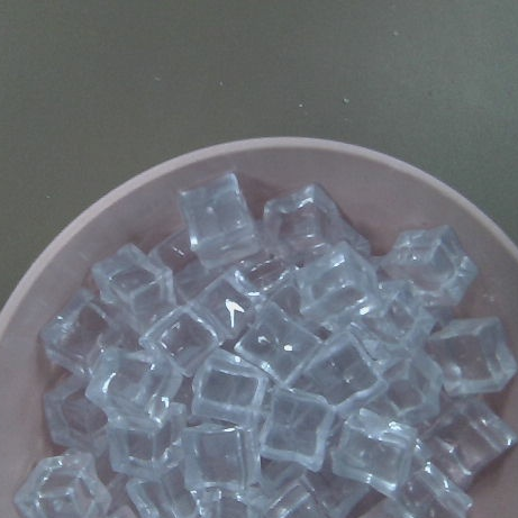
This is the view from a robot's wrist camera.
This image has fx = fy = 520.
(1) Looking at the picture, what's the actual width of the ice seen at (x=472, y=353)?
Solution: 1.0 inches.
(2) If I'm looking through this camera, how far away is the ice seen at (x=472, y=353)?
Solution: 7.8 inches.
